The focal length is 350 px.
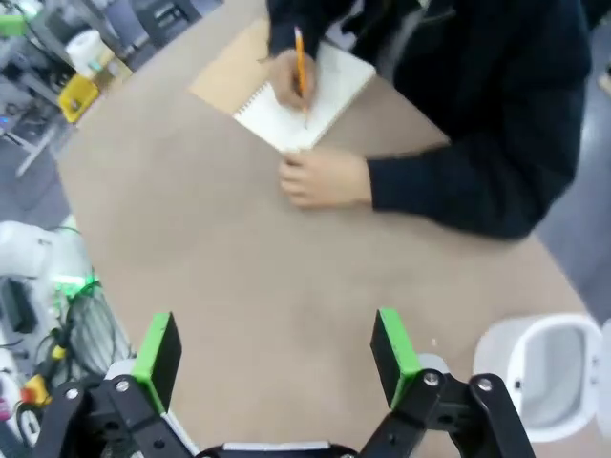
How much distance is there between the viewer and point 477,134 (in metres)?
0.42

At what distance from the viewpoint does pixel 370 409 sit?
42.3cm

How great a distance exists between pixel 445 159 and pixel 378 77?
205 millimetres

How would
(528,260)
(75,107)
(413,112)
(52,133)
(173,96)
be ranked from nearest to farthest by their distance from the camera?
(528,260) < (413,112) < (173,96) < (75,107) < (52,133)

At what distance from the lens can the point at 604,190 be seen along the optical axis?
3.884 feet

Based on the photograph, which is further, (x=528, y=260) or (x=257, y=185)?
(x=257, y=185)

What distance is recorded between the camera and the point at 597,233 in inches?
45.76

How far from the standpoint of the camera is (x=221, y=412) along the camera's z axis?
0.46 meters

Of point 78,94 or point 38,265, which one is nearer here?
point 38,265

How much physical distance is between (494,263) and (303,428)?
0.35 meters

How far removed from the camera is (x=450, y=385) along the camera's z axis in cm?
9.2

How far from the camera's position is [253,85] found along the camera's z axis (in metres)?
0.56

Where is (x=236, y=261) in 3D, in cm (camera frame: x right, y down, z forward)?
(-10.3, 3.6, 50.4)

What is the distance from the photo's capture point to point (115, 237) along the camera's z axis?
1.830ft

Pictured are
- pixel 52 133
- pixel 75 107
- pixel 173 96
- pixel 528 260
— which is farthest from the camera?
pixel 52 133

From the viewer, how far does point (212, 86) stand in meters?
0.58

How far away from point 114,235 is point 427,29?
62.2cm

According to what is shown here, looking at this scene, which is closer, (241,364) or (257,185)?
(241,364)

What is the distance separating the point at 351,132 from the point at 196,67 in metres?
0.35

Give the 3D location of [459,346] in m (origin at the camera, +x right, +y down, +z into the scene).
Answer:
(0.205, 0.147, 0.418)

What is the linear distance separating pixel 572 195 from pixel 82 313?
1838mm

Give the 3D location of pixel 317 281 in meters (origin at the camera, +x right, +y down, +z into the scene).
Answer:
(0.015, 0.060, 0.475)

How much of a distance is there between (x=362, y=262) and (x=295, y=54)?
1.095 ft
